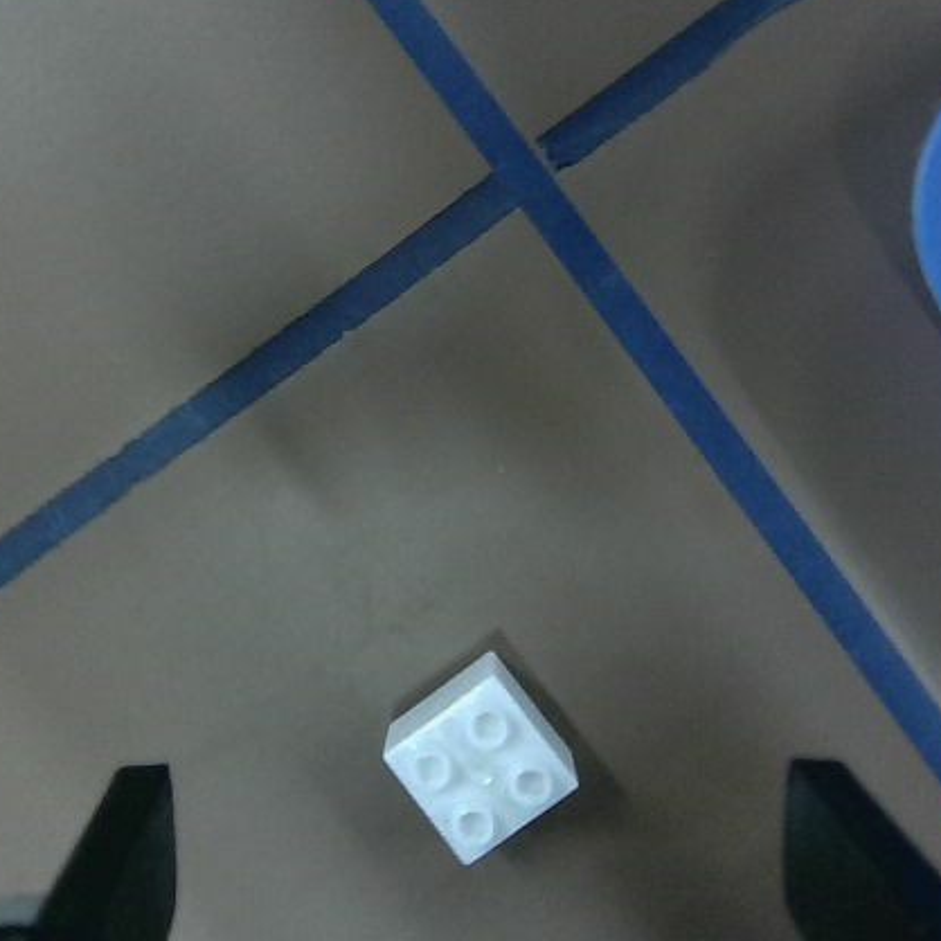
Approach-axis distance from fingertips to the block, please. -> 6.7 cm.
